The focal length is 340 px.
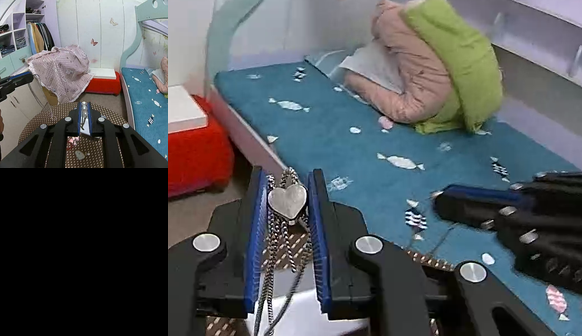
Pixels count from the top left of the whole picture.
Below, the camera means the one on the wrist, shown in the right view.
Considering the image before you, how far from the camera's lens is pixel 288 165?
1.07 meters

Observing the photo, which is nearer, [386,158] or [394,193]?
[394,193]

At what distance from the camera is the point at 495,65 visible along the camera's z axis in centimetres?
146.0

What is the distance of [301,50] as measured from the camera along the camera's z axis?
1687 mm

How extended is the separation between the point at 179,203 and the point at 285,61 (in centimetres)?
89.4

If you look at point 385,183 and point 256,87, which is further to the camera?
point 256,87

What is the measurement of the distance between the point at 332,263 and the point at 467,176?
1236 millimetres

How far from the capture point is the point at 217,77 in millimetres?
1369

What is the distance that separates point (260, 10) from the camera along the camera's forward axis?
1.38m

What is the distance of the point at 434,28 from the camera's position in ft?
4.47

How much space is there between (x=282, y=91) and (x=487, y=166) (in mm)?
927

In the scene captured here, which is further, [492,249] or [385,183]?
[385,183]

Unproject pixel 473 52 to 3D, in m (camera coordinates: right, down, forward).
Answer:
(0.445, -0.466, 1.385)

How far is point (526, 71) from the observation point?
62.72 inches

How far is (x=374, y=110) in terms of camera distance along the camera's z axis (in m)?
1.51

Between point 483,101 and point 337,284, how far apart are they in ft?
4.83

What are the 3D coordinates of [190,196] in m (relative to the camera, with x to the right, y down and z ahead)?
(-0.779, 0.150, 1.331)
